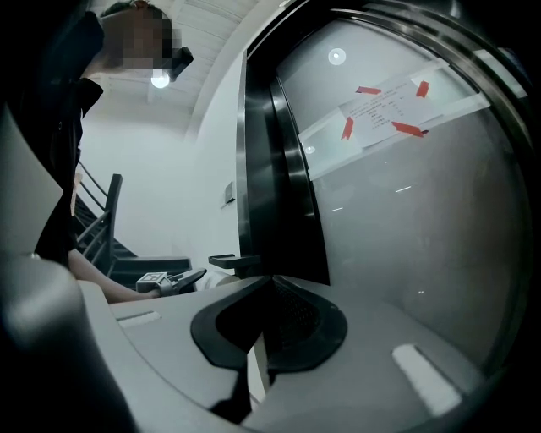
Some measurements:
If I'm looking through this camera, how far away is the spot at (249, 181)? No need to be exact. roughly 41 cm
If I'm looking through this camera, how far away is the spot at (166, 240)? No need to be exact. roughly 247 cm
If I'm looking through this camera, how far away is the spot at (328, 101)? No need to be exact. roughly 41 cm
